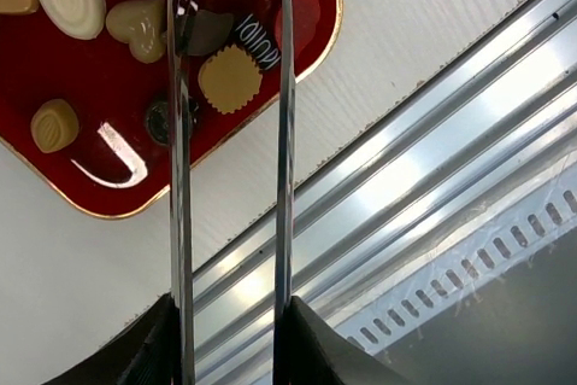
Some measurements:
Input: Find: distance between gripper tips and the aluminium rail at column 432, row 188.
[1] 0.172m
[2] 0.244m
Output: [1] 0.172m
